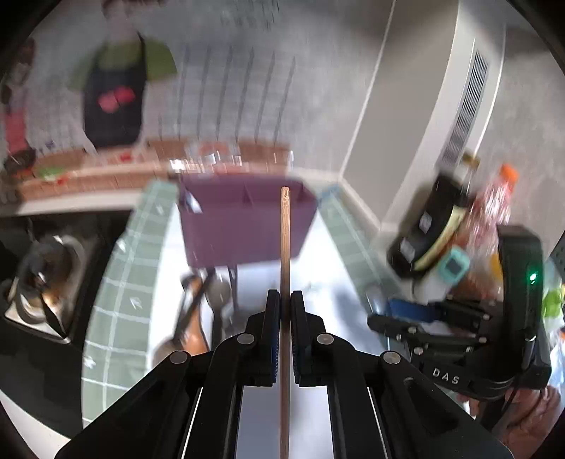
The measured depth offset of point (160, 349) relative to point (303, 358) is twelve centimetres.
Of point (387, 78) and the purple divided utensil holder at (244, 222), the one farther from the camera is point (387, 78).
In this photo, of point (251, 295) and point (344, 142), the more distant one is point (344, 142).
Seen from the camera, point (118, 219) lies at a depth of thirty-two centimetres.
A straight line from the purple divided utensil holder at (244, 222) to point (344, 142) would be thirty-five centimetres long.
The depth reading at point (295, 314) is ten centimetres.
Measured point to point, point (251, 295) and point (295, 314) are twenty centimetres apart.
